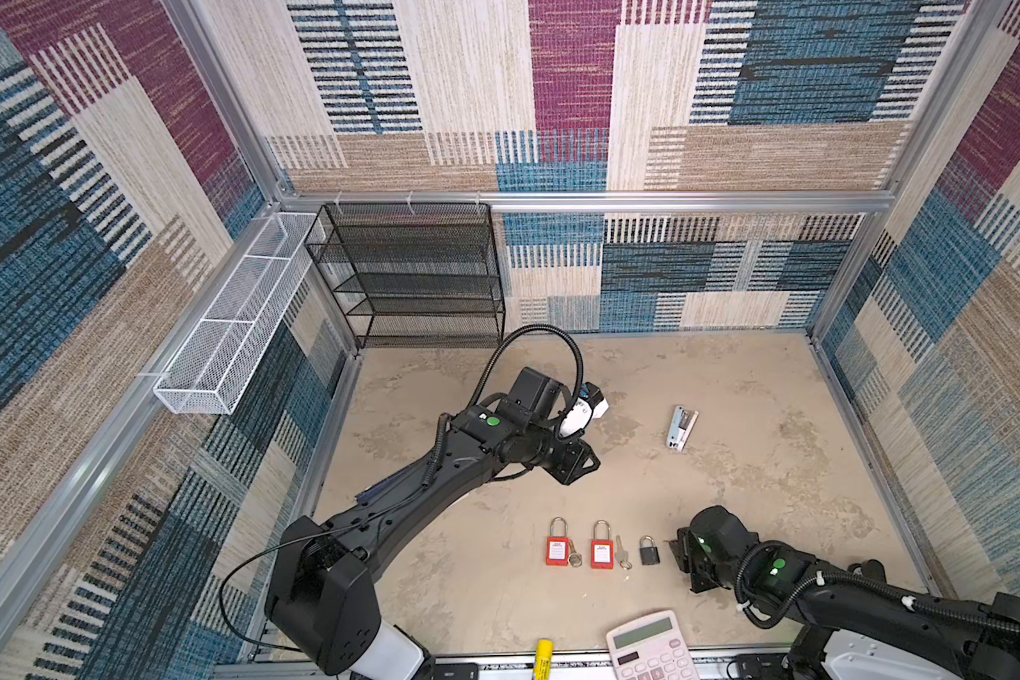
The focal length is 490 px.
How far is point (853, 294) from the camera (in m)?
1.139
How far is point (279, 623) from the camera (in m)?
0.446
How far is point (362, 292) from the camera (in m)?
1.125
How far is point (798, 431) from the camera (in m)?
1.058
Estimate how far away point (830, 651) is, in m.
0.634
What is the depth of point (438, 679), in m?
0.749
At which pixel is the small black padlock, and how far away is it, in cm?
(650, 554), 88.2 cm
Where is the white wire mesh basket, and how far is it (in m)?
(214, 368), 0.718 m
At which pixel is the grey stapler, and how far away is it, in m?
(684, 420), 1.050 m
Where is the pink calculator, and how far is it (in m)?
(657, 667), 0.747 m
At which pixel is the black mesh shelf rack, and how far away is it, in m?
(408, 275), 1.132 m
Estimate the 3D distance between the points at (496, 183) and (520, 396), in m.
0.531
